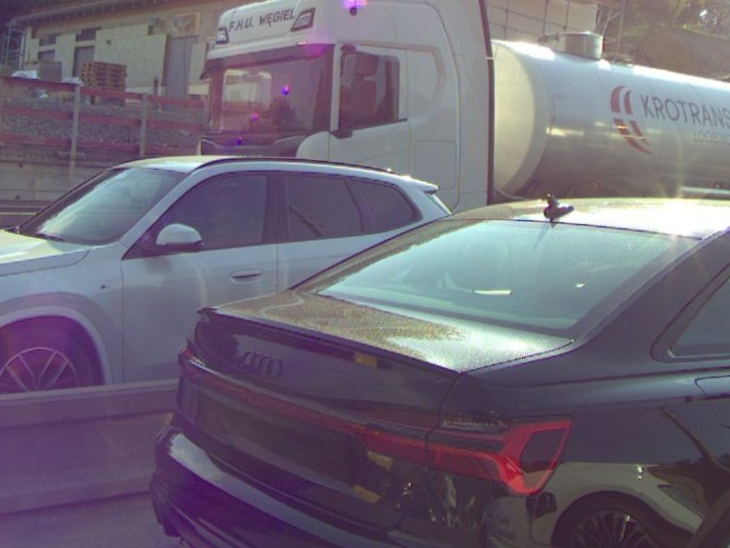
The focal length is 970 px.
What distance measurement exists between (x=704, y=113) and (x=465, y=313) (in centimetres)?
1345

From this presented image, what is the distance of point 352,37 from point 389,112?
0.88 metres

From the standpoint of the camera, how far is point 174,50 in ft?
96.5

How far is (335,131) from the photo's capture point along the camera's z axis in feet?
33.3

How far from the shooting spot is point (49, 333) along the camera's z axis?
5058 mm

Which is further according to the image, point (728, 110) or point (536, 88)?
point (728, 110)

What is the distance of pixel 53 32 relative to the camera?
35036 millimetres

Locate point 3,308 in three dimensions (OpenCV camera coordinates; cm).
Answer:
(-186, 19, 483)

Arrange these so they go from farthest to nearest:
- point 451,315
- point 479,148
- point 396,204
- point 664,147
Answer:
point 664,147, point 479,148, point 396,204, point 451,315

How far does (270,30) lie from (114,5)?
78.4 feet

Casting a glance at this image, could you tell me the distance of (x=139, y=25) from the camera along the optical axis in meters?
30.7

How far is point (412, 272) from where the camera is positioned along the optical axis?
3551mm

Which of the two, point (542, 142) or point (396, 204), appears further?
point (542, 142)

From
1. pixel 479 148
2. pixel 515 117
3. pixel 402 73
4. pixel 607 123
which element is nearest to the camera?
pixel 402 73

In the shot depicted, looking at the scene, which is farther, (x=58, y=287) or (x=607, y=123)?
(x=607, y=123)

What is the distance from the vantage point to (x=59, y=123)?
20.3 m

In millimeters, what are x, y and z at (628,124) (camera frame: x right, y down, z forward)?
(3475, -1950, 13809)

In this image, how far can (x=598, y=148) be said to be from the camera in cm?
1364

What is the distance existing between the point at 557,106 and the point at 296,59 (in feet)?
11.0

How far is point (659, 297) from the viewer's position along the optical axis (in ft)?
10.6

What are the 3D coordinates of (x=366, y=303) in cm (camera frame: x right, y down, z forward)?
(0, 8, 301)

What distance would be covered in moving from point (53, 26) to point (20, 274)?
33.8 m

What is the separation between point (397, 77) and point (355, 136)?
904 millimetres
